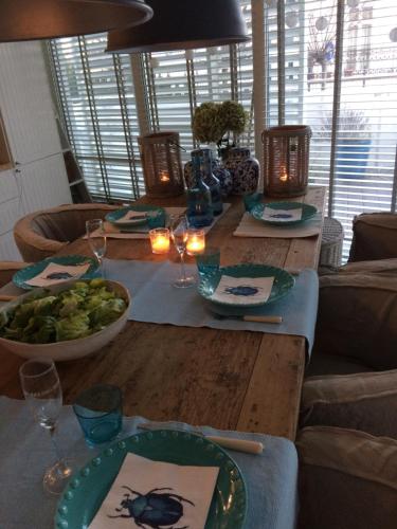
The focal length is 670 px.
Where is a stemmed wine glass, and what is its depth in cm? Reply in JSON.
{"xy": [46, 413], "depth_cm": 110.8}
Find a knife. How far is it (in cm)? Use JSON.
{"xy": [216, 439], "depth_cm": 112.0}
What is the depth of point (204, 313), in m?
1.447
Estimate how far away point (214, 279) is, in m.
1.547
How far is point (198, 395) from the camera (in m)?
1.226
